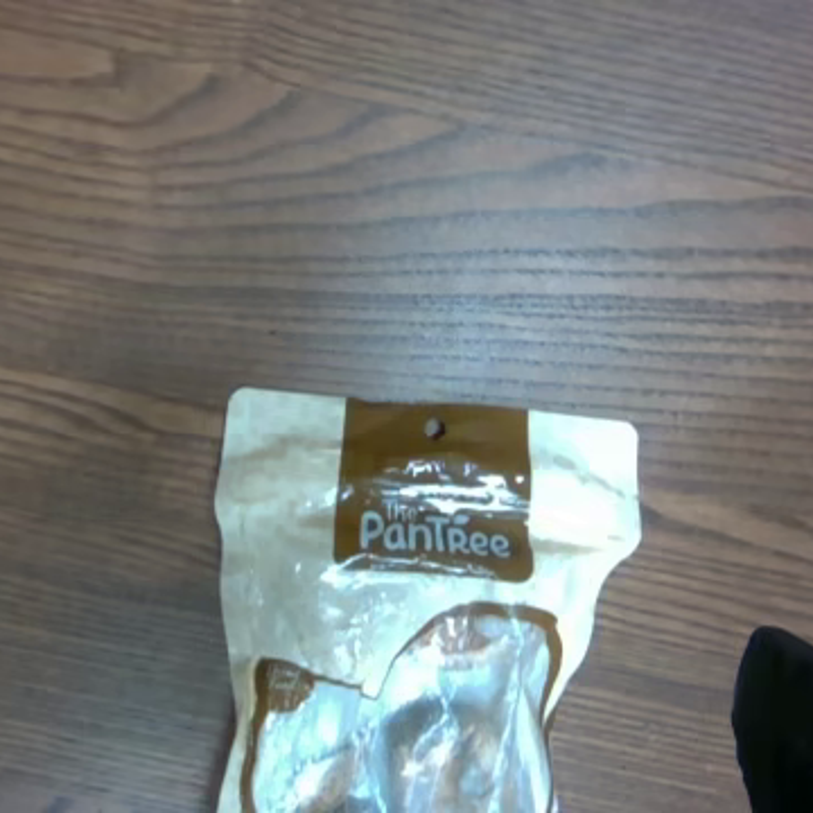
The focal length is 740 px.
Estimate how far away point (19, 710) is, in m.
0.282
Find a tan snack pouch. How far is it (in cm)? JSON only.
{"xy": [430, 520], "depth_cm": 26.0}
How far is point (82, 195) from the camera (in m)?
0.270
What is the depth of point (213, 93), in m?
0.269
